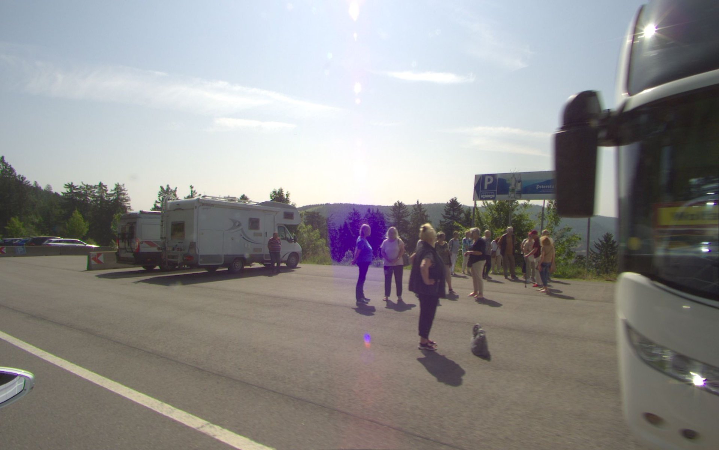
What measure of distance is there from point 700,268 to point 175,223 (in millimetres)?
16123

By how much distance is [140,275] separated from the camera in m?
14.7

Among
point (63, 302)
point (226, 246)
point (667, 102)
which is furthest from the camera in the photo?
point (226, 246)

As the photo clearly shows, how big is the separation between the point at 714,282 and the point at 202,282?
1289cm

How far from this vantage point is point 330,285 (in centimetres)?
1155

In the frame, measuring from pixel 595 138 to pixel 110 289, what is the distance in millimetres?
12260

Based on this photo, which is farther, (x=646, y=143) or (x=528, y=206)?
(x=528, y=206)

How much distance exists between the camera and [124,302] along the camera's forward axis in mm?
8611

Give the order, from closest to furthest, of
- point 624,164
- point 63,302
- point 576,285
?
point 624,164 → point 63,302 → point 576,285

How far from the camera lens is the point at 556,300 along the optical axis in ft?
28.6

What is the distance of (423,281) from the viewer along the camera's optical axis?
4879 mm

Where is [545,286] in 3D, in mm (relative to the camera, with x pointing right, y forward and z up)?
(4950, 9802, -1395)

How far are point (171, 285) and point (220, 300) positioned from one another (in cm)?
377

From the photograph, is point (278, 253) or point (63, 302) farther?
point (278, 253)

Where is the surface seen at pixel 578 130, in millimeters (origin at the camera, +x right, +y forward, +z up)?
(998, 1677, 446)

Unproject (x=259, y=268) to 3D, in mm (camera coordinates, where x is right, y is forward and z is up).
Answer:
(-4832, 17685, -1678)

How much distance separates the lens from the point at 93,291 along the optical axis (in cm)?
1035

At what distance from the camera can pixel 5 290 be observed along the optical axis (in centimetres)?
1046

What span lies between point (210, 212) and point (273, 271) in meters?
3.35

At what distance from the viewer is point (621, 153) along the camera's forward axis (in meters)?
2.22

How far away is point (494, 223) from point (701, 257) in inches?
721

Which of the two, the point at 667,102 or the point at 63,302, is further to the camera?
the point at 63,302

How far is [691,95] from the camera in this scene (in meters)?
1.77
